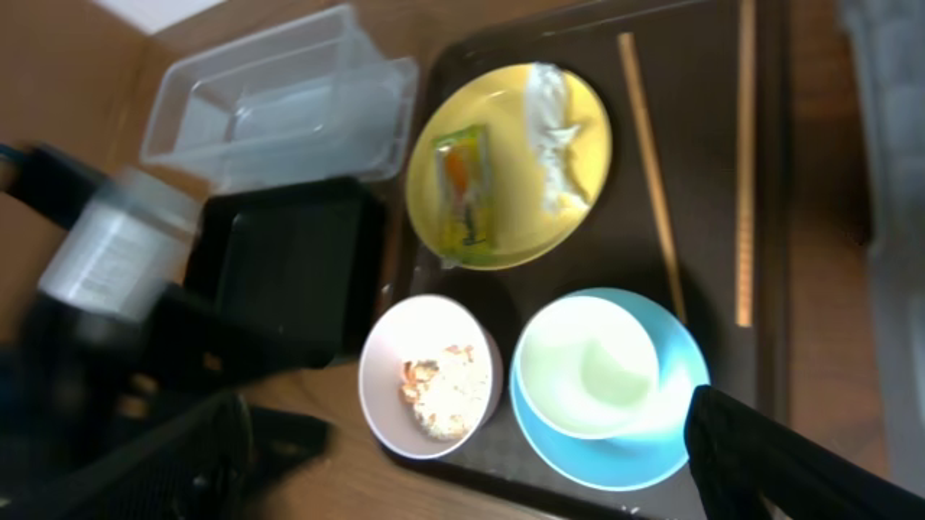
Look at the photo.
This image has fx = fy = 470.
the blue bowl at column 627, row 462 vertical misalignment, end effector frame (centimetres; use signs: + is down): 16.5
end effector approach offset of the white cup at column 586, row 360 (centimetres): 19.5
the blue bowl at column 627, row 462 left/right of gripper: right
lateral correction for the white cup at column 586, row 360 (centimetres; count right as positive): 8.7
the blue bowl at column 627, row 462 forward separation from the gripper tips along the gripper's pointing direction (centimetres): 13.9
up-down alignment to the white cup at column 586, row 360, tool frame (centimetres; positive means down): 12.9
